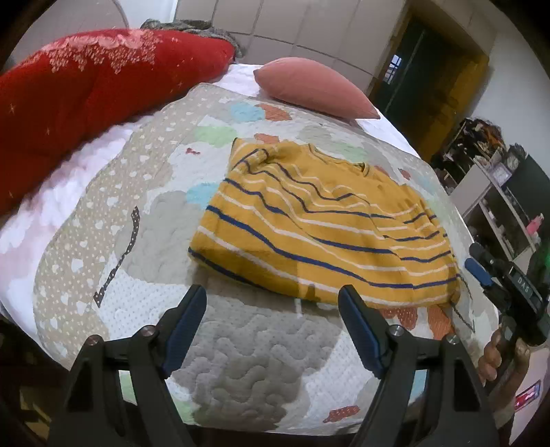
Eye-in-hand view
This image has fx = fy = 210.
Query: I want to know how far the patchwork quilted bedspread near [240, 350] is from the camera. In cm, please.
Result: 15.4
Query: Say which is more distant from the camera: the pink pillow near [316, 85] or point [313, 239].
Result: pink pillow near [316, 85]
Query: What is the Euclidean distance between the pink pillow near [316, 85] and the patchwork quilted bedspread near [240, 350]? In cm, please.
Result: 66.7
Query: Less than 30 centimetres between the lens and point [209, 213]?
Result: Yes.
